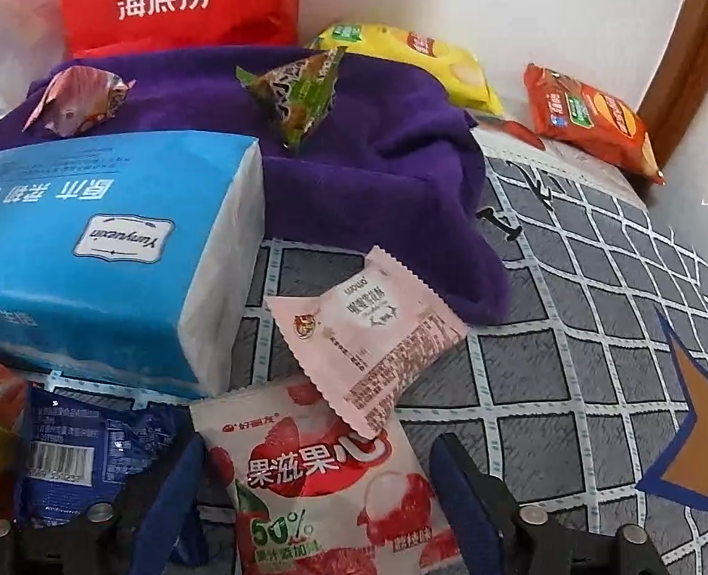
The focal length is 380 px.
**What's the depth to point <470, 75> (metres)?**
0.316 metres.

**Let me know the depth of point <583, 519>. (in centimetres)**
10.5 centimetres or so.

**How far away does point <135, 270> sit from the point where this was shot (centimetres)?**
Close to 8.2 centimetres.

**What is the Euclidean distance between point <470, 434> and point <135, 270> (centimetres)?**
Just about 12.0 centimetres.

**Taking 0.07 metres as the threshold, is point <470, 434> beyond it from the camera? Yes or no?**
yes

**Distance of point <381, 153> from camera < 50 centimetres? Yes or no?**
yes

